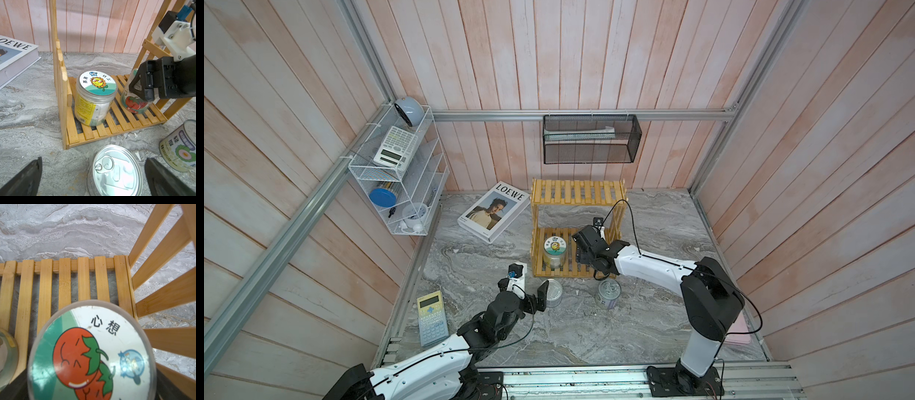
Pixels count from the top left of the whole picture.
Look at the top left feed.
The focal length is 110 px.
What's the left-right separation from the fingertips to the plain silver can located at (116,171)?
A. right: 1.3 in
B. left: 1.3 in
A. right: 1.3 in
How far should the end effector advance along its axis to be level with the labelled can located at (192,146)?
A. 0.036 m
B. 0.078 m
B. 0.078 m
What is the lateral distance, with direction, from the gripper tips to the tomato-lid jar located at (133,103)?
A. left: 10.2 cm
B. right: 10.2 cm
B. right: 10.2 cm
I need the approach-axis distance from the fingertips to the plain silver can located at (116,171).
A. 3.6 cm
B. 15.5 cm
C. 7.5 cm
A. 3.6 cm
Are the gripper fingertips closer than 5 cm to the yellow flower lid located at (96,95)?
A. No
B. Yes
A. No
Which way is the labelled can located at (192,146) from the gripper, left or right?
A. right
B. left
A. right
